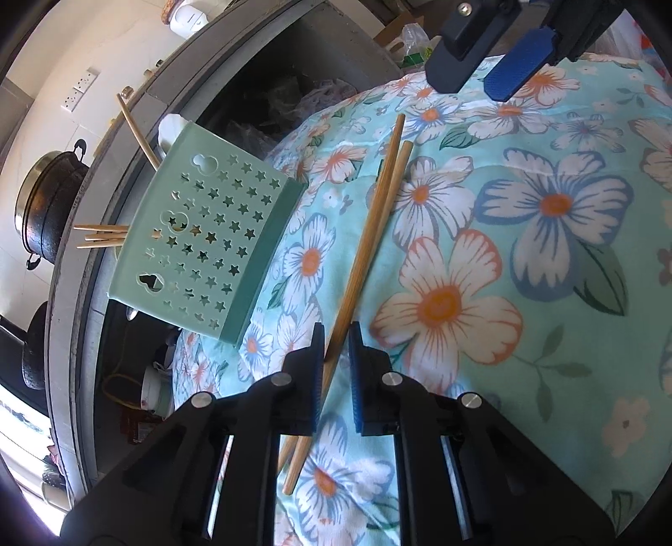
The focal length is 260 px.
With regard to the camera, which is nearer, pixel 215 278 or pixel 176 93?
pixel 215 278

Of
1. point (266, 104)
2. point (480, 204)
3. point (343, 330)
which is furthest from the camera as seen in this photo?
point (266, 104)

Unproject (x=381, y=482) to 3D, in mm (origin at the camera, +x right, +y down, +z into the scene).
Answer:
(19, 93, 81)

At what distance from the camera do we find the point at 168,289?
197 mm

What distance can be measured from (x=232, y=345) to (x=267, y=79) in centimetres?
77.0

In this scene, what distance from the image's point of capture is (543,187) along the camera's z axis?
8.5 centimetres

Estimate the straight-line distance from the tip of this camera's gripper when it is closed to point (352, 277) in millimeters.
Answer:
32

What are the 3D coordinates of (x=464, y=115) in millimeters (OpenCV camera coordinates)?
(89, -106, 141)

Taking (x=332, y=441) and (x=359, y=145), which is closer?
(x=332, y=441)

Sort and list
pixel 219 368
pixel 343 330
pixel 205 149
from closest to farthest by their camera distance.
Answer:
pixel 343 330 → pixel 205 149 → pixel 219 368

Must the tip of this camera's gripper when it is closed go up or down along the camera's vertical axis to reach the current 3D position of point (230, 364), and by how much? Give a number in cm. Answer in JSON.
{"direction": "down", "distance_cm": 6.1}

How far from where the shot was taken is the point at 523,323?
0.237 feet

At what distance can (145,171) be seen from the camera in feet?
1.06

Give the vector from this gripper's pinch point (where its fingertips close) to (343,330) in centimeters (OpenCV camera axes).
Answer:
(0.3, -0.2, -0.1)

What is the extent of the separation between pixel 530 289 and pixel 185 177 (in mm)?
257

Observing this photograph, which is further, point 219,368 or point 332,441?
point 219,368

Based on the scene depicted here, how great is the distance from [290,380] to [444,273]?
7.8cm

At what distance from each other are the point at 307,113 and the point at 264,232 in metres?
0.52

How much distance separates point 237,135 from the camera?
564 millimetres

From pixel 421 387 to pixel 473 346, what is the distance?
0.03m

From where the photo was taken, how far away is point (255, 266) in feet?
0.78

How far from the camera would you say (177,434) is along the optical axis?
0.170 ft

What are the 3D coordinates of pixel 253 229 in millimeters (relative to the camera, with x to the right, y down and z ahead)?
(-82, -36, 238)

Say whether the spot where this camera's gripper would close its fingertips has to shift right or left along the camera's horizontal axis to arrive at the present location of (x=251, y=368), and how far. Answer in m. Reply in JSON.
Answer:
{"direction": "left", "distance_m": 0.072}

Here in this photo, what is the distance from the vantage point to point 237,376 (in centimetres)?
20.9

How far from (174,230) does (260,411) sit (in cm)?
19.6

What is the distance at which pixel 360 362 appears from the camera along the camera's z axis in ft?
0.30
